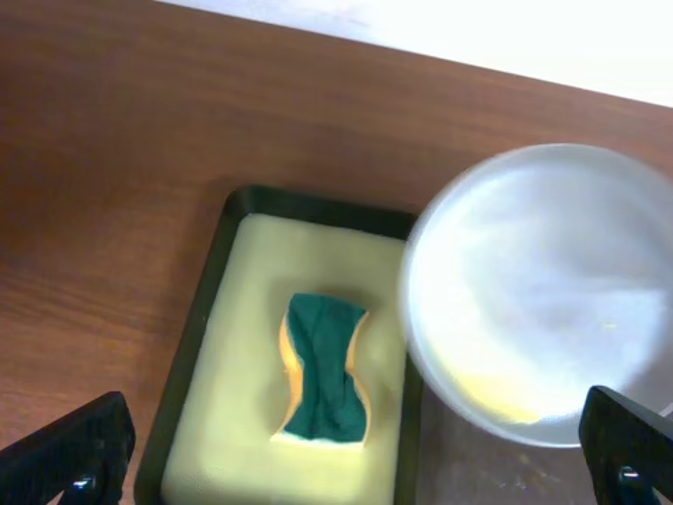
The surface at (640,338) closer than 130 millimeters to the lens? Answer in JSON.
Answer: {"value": false}
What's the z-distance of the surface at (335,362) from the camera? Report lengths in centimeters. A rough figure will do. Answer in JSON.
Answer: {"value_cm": 36}
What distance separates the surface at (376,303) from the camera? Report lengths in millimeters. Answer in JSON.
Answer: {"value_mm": 417}
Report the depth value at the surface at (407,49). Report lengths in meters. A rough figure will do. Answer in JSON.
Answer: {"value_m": 0.59}
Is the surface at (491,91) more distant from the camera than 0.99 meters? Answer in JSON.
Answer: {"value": false}
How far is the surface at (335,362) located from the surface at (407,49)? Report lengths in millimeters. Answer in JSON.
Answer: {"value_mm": 435}
